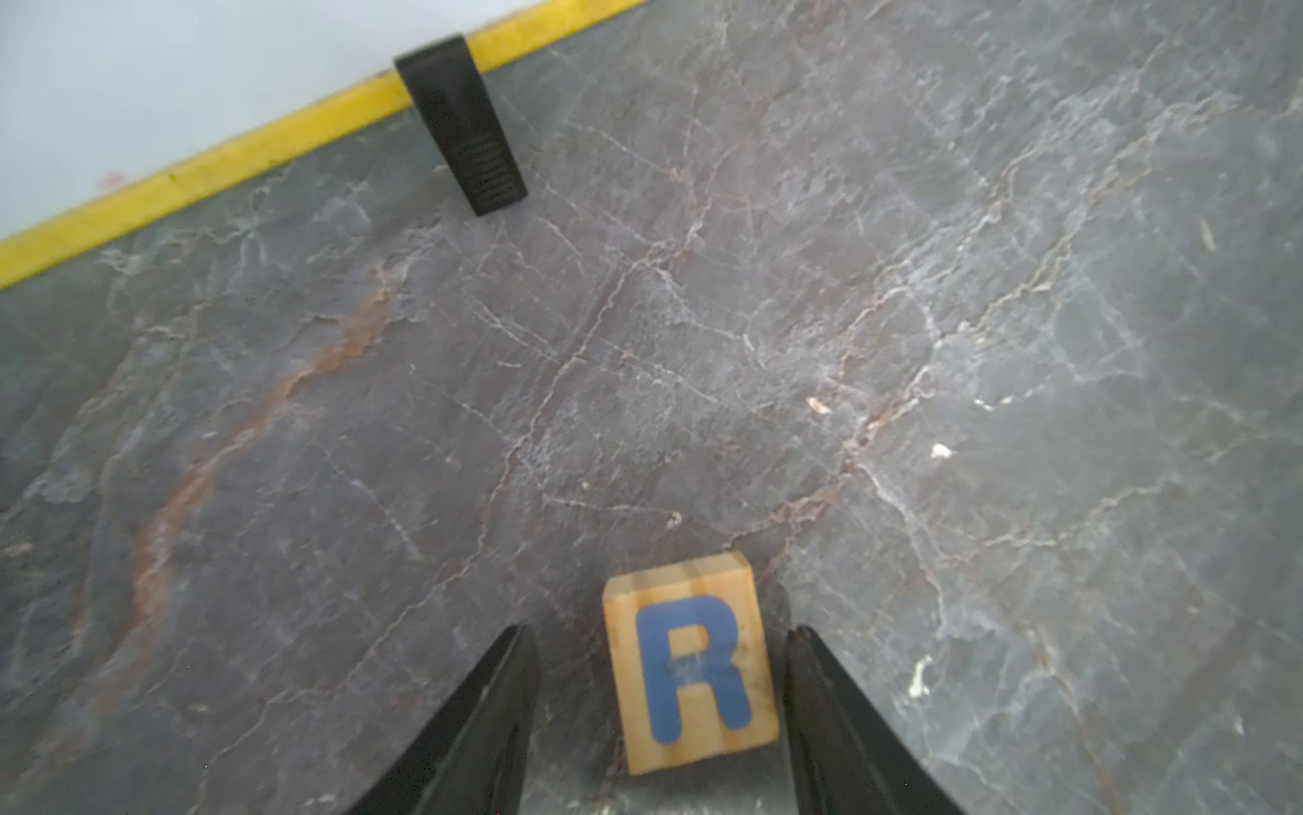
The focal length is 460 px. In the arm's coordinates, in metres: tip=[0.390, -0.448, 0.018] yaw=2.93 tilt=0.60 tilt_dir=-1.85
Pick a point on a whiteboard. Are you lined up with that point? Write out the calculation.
Whiteboard: pixel (141, 85)
Spot straight below the gripper: (656, 654)
Gap right in the image: about -0.082 m
Gap up in the image: about 0.092 m
Image right, in the arm's axes = (cos(yaw), sin(yaw)) = (cos(2.93), sin(2.93)) = (-0.978, 0.210)
Image up, in the arm's axes = (-sin(yaw), cos(yaw)) = (-0.210, -0.978)
Move = gap right * image right + gap up * image up = -0.082 * (-0.978, 0.210) + 0.092 * (-0.210, -0.978) = (0.061, -0.107) m
Goal = tip + move = (0.390, -0.448) + (0.061, -0.107) = (0.451, -0.555) m
Distance to move = sqrt(0.061^2 + (-0.107)^2) = 0.123 m
Lined up (within 0.02 m)? 0.123 >= 0.02, so no
